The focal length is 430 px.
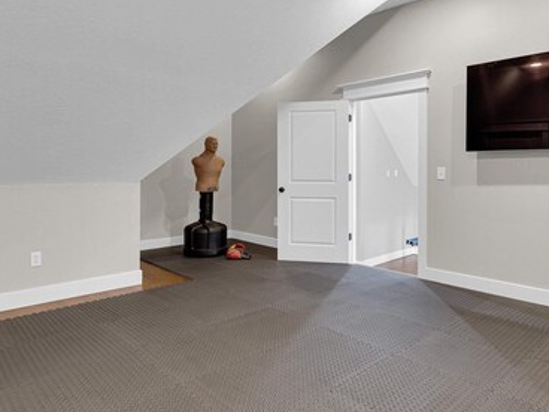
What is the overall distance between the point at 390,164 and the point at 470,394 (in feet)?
11.9

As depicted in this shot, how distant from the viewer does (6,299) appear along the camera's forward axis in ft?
11.6

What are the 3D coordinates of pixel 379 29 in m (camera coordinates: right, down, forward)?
(1.15, -1.93, 4.54)

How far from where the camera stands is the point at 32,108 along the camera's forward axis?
2928mm

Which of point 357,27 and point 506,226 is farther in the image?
point 357,27

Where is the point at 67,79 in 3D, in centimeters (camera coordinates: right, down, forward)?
(-138, -85, 284)

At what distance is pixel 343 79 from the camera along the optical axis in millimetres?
4957

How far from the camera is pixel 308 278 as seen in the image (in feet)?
14.4

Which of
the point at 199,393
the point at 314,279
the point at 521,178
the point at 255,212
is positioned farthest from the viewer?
the point at 255,212

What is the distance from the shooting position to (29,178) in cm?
356

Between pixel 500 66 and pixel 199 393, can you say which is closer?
pixel 199 393

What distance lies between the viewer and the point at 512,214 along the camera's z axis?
3662 millimetres

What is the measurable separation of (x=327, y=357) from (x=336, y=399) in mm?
461

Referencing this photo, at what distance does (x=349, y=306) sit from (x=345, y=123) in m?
2.22

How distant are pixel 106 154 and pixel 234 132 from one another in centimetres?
328

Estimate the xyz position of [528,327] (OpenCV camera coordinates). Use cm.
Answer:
(180, 85, 306)

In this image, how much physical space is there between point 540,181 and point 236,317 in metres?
2.68

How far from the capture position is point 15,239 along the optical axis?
11.8 ft

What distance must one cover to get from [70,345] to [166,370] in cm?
78

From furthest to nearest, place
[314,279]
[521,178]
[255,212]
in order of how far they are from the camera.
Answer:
1. [255,212]
2. [314,279]
3. [521,178]

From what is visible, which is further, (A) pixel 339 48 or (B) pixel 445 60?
(A) pixel 339 48

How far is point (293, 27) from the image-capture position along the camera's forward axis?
11.2 feet

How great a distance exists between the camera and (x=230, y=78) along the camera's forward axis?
355 centimetres
